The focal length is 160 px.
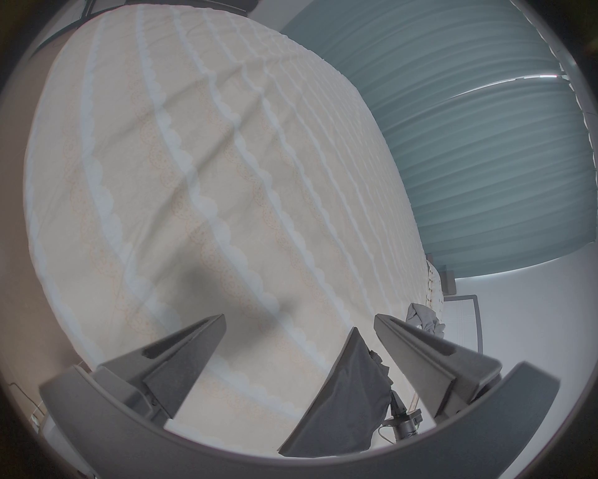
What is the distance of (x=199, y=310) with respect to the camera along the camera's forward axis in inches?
4.38

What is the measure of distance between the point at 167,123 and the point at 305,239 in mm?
201

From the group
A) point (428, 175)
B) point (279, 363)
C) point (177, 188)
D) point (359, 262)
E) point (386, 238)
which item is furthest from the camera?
point (428, 175)

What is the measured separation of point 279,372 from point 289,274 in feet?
0.364

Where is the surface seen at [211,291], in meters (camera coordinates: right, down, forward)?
(-0.072, 0.043, 0.122)

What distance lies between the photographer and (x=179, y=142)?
115 millimetres

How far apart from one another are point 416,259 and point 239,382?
1007mm

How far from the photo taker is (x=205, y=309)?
0.115 meters

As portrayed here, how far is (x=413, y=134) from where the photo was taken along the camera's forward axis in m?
1.028

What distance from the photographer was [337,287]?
23.8cm

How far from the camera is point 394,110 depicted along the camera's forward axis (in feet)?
3.302

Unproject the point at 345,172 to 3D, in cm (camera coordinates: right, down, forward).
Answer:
(10.4, -14.6, 33.1)

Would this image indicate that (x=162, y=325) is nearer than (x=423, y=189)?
Yes

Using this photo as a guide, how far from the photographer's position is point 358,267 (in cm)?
29.0

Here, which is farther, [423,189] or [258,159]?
[423,189]

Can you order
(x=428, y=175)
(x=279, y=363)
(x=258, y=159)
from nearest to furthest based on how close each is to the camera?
(x=279, y=363)
(x=258, y=159)
(x=428, y=175)

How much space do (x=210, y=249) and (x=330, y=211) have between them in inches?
7.69

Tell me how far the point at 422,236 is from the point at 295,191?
173.6 centimetres

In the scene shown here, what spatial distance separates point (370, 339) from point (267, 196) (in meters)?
0.331

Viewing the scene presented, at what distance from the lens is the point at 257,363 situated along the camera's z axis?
0.132 meters

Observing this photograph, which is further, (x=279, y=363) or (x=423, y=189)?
(x=423, y=189)

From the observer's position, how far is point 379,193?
0.485 m

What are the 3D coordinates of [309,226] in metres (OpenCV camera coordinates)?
(0.015, -0.018, 0.221)
